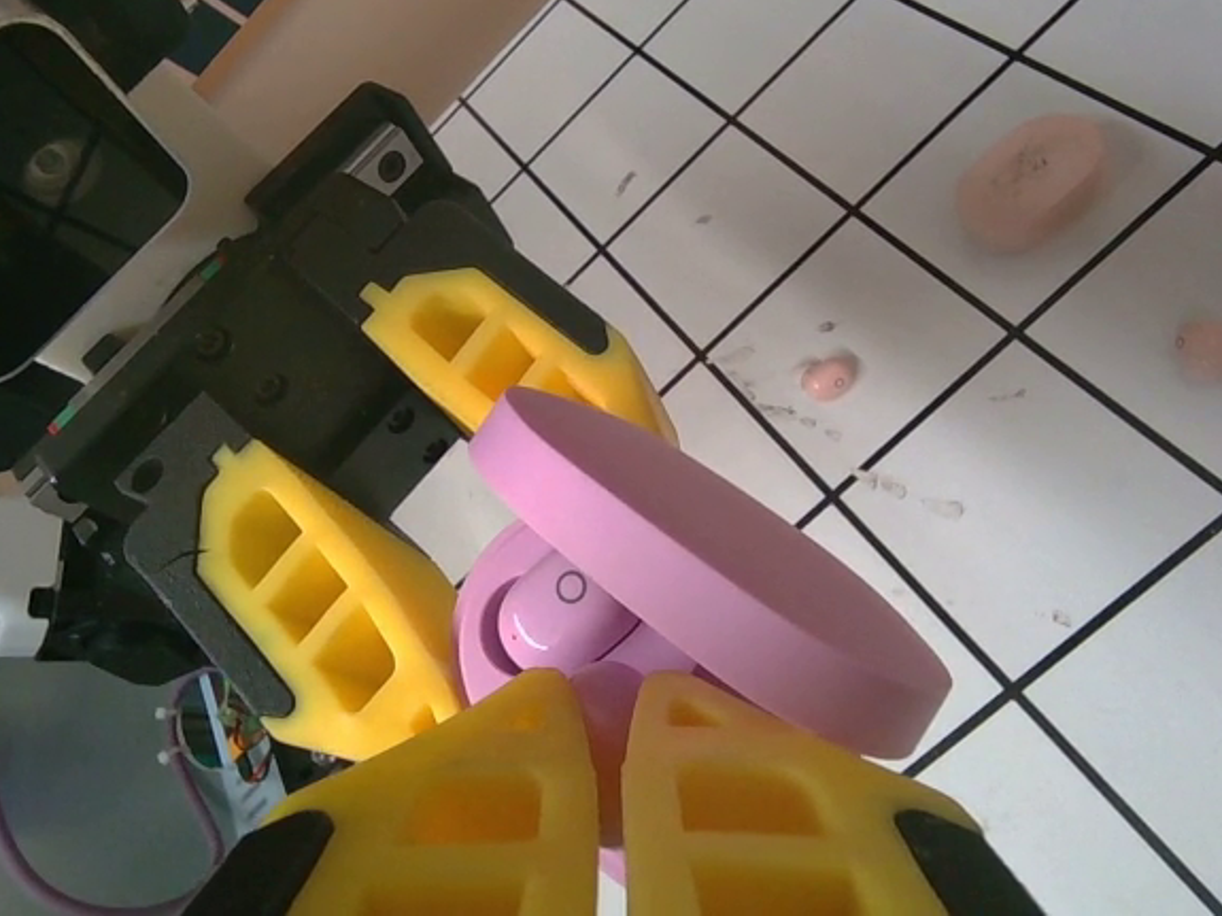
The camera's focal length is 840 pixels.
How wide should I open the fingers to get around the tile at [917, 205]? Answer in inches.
3.7 in
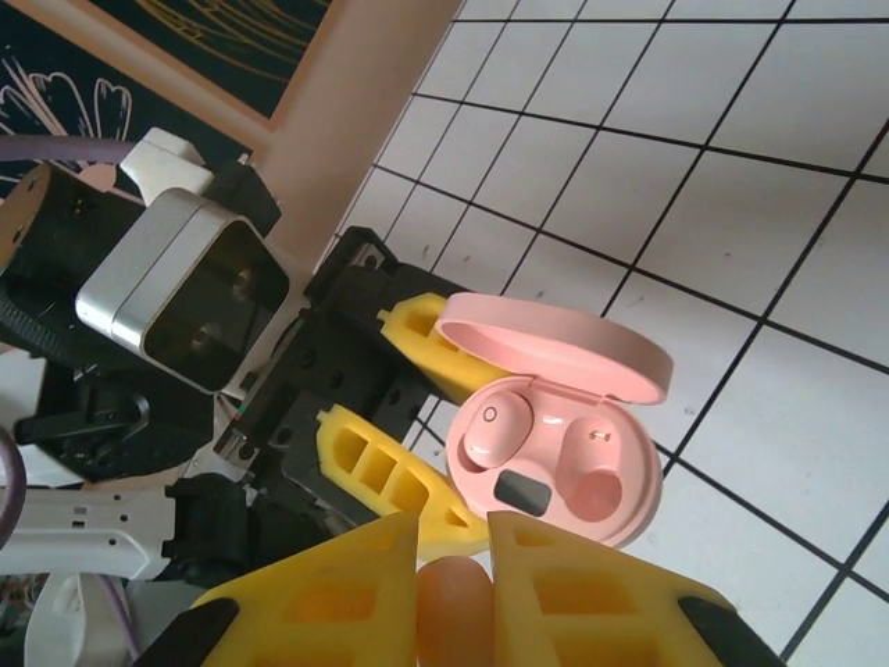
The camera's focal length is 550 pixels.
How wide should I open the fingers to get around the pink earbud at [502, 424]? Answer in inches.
0.6 in
